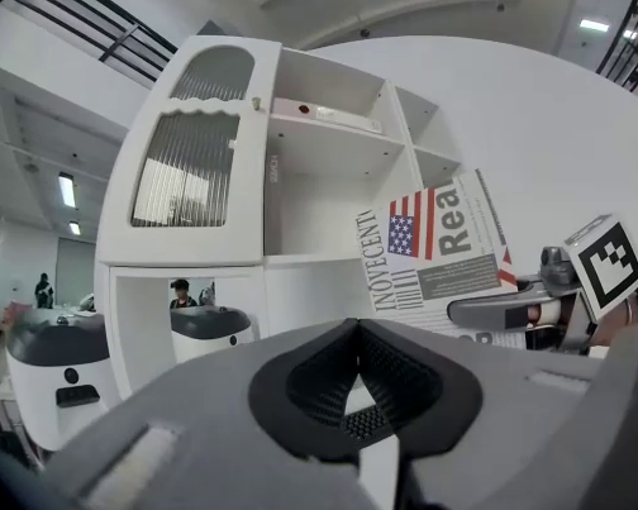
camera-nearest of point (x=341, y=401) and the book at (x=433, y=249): point (x=341, y=401)
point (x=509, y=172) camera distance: 45.7cm
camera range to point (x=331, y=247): 62.0cm
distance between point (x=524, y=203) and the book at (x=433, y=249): 66.4cm
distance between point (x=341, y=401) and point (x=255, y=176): 34.6cm
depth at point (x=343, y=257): 37.1cm
